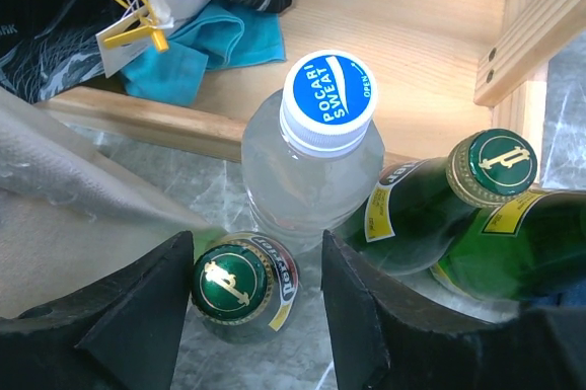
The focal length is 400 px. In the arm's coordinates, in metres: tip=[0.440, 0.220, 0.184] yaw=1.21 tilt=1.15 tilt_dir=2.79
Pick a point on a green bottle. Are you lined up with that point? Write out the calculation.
Green bottle: at (422, 203)
Where the gripper would land if it went straight down: (255, 242)
Error right in the image ≈ 0.075 m
Error up in the image ≈ 0.023 m
Image right, in the arm's axes = (cos(yaw), sin(yaw)) = (cos(1.21), sin(1.21)) = (0.353, 0.936)
Image up, in the arm's axes = (-sin(yaw), cos(yaw)) = (-0.936, 0.353)
Move = error right × image right + error up × image up = 0.075 × (0.353, 0.936) + 0.023 × (-0.936, 0.353) = (0.005, 0.078) m
Target = tip + move = (0.440, 0.220) + (0.005, 0.078) = (0.445, 0.298) m
Distance to move = √(0.005² + 0.078²) = 0.078 m
Lined up (within 0.02 m)? 0.078 ≥ 0.02, so no
